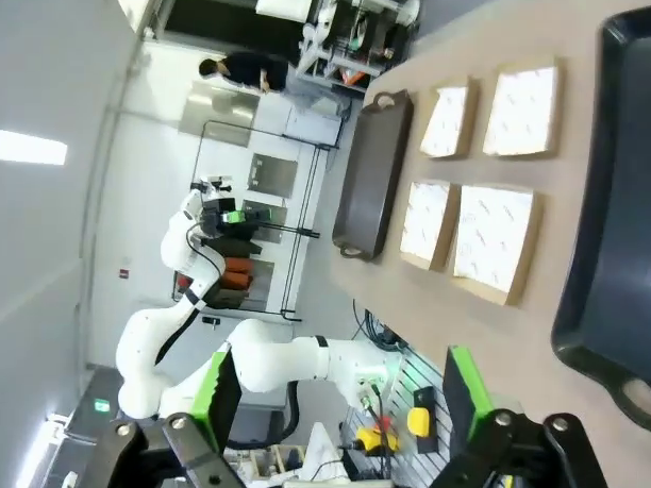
Prompt: Can you tell how far the spot at x=268, y=155 is from the camera? [feet]
Response: 14.0

Prompt: Please give distance of the spot at x=276, y=240 from the spot at x=411, y=282. [feet]
Response: 12.4

Prompt: How far does the spot at x=67, y=205 lie from the point of view of this shot? [feet]
Response: 9.6

Prompt: Roughly how far is the spot at x=254, y=291 from the spot at x=52, y=374 in the actual scene? [feet]
Response: 7.9

